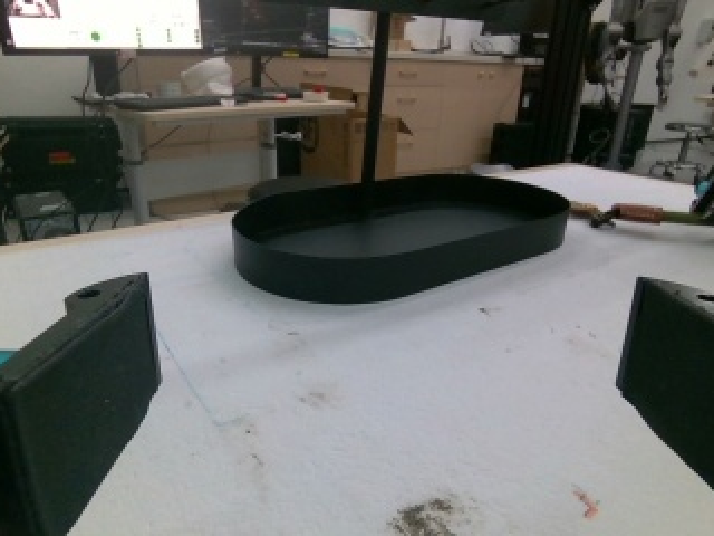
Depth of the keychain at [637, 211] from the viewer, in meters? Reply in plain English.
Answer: The camera is separated from the keychain at [637, 211] by 0.447 meters.
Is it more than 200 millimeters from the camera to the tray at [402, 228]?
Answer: yes
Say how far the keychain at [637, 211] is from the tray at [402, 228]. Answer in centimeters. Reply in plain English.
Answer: As the crow flies, the keychain at [637, 211] to the tray at [402, 228] is 21.6 centimeters.
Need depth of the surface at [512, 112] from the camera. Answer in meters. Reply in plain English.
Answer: The depth of the surface at [512, 112] is 3.499 meters.
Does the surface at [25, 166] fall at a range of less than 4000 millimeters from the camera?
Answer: yes
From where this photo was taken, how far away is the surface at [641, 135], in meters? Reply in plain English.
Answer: Along the camera's viewing axis, the surface at [641, 135] is 3.665 meters out.
